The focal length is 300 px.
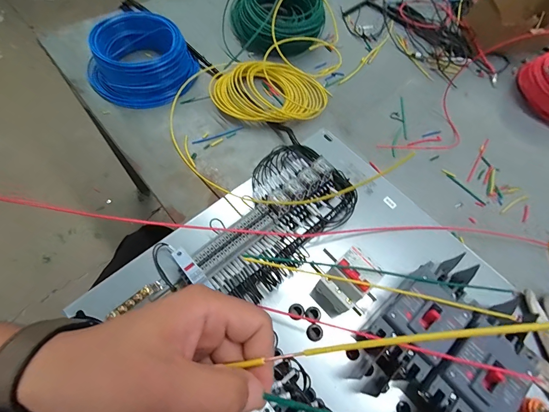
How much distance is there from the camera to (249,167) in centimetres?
53.9

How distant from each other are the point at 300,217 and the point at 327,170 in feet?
0.272

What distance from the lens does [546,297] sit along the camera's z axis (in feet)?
1.503

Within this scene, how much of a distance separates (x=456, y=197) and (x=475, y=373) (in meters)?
0.312

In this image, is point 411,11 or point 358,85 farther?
point 411,11

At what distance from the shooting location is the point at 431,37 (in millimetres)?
741

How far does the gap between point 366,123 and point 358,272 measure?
352mm

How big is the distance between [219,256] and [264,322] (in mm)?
216

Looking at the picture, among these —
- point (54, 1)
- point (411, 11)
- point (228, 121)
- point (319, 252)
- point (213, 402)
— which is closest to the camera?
point (213, 402)

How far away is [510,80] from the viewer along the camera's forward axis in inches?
27.64

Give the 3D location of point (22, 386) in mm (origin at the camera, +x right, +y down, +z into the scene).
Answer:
(-130, 94, 156)

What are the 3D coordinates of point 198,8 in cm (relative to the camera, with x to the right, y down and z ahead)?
(-20.3, -52.9, 80.5)

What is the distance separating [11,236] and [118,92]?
103.2 cm

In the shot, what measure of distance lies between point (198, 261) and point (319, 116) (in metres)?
0.378

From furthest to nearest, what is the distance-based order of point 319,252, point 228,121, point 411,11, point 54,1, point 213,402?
point 54,1, point 411,11, point 228,121, point 319,252, point 213,402

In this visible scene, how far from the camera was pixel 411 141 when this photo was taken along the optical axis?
1.966 ft

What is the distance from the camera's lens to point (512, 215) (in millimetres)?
530

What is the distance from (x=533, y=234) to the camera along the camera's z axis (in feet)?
1.692

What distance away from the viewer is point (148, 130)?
57.1 centimetres

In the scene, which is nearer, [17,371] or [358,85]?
[17,371]

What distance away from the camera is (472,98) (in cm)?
67.1

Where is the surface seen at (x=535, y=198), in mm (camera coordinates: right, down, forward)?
(476, -13, 547)

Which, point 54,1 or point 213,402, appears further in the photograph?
point 54,1
